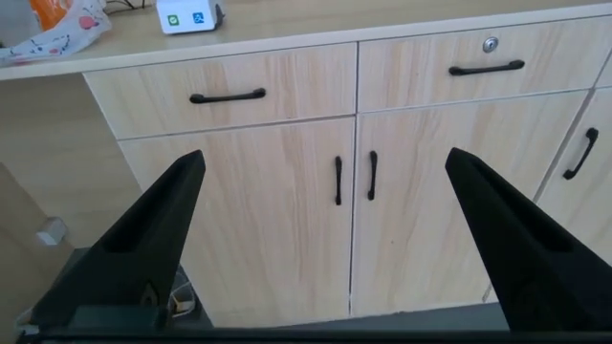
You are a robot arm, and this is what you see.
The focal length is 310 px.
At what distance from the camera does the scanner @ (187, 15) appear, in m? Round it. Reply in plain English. The z-distance from the camera to the scanner @ (187, 15) is 0.46 m.
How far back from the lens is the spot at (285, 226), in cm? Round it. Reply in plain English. The spot at (285, 226) sits 66 cm from the camera.
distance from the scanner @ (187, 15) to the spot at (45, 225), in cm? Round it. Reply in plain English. The distance of the scanner @ (187, 15) from the spot at (45, 225) is about 119 cm.
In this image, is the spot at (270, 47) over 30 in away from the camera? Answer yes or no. no
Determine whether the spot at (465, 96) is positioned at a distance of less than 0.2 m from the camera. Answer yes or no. no
